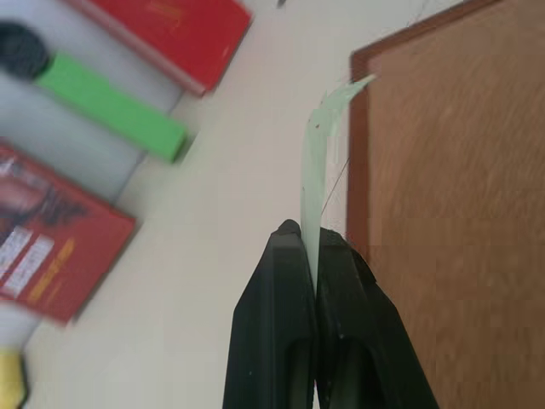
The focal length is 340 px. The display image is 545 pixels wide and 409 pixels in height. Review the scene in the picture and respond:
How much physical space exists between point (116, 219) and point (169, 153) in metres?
0.113

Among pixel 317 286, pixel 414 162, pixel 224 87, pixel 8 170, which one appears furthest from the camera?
pixel 224 87

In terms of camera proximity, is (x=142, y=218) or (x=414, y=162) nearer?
(x=414, y=162)

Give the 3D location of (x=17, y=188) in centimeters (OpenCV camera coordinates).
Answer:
(-30.1, -2.2, 39.1)

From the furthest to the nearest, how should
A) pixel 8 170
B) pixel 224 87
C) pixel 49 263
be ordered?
pixel 224 87
pixel 49 263
pixel 8 170

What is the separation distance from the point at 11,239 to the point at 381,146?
1.405ft

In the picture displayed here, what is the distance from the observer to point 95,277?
0.442 m

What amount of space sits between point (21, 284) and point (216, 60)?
1.381 feet

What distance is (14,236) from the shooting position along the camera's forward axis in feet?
1.301

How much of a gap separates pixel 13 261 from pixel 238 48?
1.490ft

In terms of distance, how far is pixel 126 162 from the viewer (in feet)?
1.817

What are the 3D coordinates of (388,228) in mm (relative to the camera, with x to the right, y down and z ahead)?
(82, 15, 235)

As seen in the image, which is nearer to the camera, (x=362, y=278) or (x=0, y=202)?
(x=362, y=278)

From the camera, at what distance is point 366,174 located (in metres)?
0.268

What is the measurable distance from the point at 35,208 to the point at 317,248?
1.452 feet

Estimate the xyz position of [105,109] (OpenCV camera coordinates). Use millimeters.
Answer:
(-219, -128, 435)

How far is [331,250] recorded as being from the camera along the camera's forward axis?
0.073 metres

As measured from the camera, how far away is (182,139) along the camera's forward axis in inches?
18.55

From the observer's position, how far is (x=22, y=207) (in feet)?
1.299

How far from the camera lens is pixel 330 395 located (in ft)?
0.203

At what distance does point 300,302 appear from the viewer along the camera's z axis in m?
0.062

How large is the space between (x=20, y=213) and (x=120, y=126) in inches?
6.24
